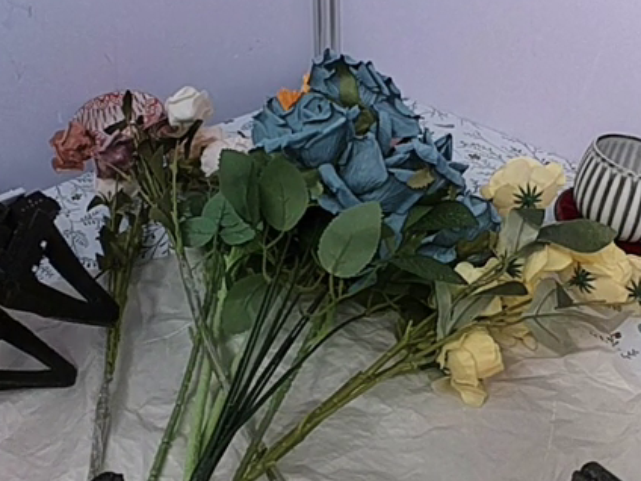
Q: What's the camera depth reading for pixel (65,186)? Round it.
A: 56 cm
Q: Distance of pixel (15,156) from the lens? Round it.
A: 57 cm
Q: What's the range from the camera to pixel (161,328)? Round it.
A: 36 cm
